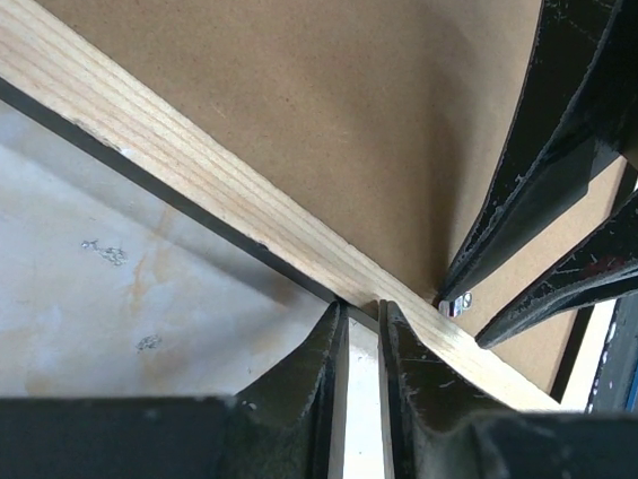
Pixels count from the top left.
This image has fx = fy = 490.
Kindly provide the distance between the surface at (251, 76) and the surface at (216, 245). Use mm. Format: JSON
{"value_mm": 46}
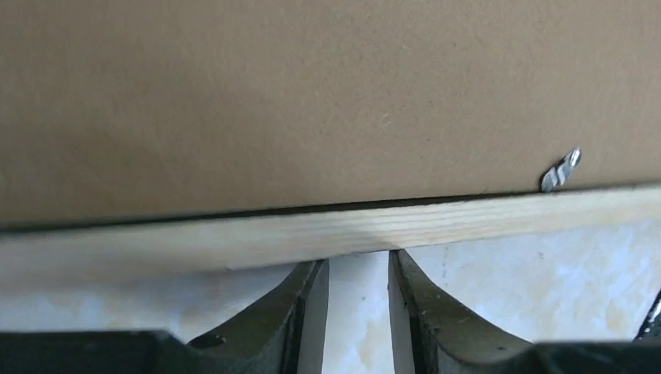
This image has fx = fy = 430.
Kindly provide the distance between the surface at (40, 144) and the surface at (489, 296). Use mm. Format: JSON
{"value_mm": 174}
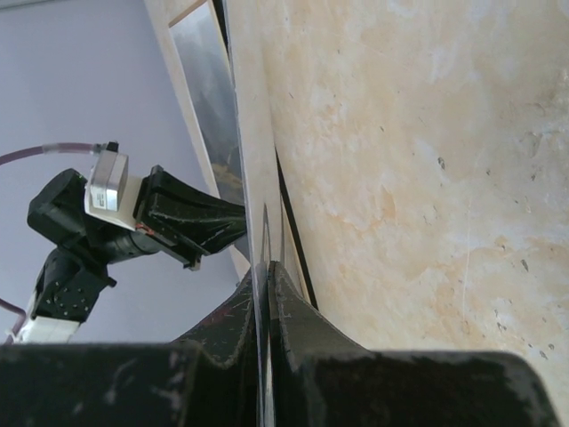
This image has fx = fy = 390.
Kindly provide the distance between the surface at (364, 202) and the surface at (1, 171). Use mm. Format: JSON
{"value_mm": 817}
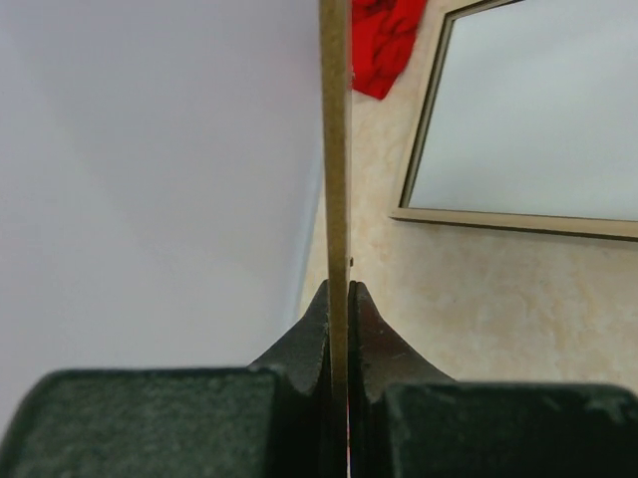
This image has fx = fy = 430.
Kindly provide the distance between the surface at (102, 52) and the surface at (22, 258). Use mm. Format: JSON
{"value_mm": 288}
